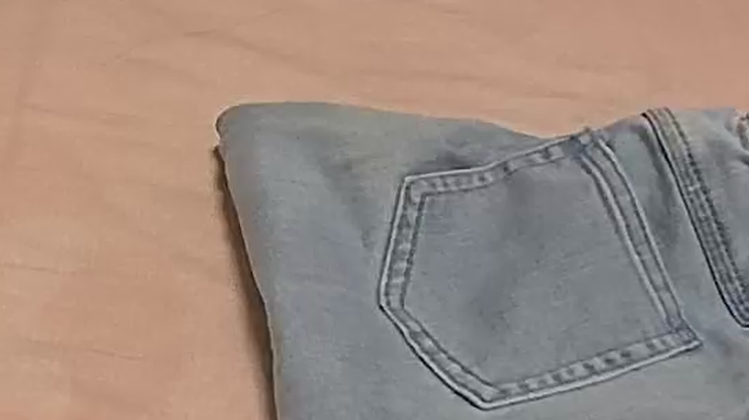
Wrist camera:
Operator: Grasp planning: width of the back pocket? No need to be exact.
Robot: Just about 94 mm.
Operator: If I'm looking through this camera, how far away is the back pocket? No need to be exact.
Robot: Its depth is about 280 mm.
